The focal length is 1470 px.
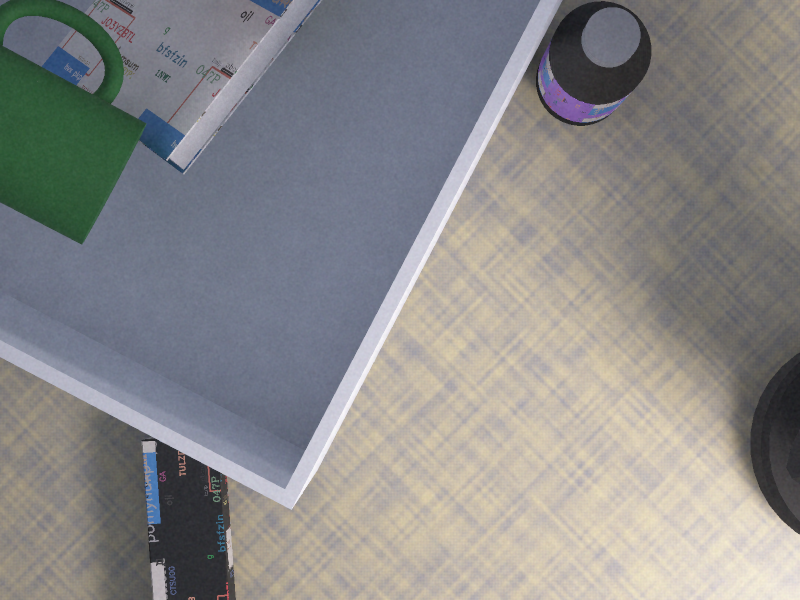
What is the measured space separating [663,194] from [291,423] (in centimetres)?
27.3

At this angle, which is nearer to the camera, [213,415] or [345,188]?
[213,415]

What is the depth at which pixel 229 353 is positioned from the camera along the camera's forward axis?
35.99 inches

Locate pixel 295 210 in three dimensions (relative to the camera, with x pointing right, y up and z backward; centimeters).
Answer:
(-6.5, 5.6, -91.7)

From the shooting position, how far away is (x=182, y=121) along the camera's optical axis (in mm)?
766

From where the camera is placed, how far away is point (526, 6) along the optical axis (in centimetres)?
92.0

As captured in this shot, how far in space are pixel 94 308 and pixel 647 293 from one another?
0.346 meters

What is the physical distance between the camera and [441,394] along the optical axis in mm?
916

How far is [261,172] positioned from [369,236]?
79 mm

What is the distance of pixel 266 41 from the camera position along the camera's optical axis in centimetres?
76.8

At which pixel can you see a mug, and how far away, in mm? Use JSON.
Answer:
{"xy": [61, 129], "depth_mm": 716}

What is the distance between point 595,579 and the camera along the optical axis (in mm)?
913

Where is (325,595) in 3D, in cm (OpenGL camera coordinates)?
(-4.6, -18.4, -91.3)

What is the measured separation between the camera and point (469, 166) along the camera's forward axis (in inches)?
27.55

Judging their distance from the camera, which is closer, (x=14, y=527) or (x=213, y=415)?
(x=213, y=415)

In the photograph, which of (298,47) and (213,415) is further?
(298,47)

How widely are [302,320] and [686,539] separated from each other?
10.85 inches

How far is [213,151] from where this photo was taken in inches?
36.14
